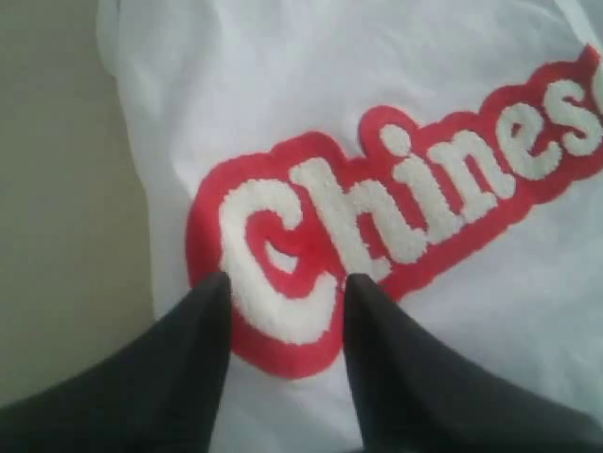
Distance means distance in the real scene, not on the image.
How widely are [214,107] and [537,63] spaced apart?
195 millimetres

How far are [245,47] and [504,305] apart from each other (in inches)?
7.08

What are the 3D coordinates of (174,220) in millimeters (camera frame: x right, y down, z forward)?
(-53, -3, 195)

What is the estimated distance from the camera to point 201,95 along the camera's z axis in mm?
203

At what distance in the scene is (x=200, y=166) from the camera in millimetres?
199

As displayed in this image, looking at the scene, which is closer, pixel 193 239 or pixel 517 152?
pixel 193 239

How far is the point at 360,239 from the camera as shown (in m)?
0.220

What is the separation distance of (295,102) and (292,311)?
0.099m

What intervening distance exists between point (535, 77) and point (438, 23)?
2.59 inches

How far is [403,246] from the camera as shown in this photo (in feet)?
0.743

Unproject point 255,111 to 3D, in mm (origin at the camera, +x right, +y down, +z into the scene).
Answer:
(-22, -54, 215)

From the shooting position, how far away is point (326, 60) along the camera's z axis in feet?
0.762

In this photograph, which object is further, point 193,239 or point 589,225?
point 589,225

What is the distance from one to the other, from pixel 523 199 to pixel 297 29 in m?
0.149

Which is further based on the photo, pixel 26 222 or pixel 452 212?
pixel 452 212

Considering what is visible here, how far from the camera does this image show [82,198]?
0.627 feet

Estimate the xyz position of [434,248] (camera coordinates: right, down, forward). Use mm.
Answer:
(66, 11, 232)

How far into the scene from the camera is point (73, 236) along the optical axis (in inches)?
7.37

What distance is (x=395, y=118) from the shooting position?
239mm

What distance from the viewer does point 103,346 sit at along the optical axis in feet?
0.600

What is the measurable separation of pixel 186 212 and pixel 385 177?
98 millimetres
